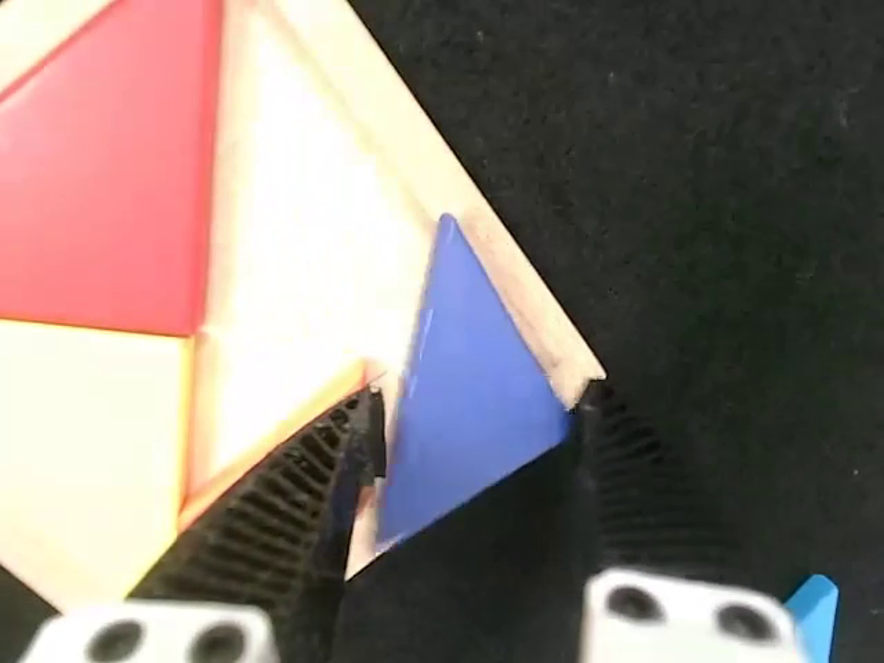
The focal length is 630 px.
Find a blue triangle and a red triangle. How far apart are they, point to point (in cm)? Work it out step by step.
Blue triangle: pixel (479, 413), depth ≈ 12.7 cm
Red triangle: pixel (108, 123), depth ≈ 11.2 cm
Difference across the image ≈ 8.6 cm
Depth difference = 12.7 − 11.2 = 1.5 cm
Distance = √(difference across the image² + depth difference²) = √(8.6² + 1.5²) = 8.7 cm
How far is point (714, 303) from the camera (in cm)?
14.8
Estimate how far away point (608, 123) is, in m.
0.133
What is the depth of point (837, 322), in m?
0.156
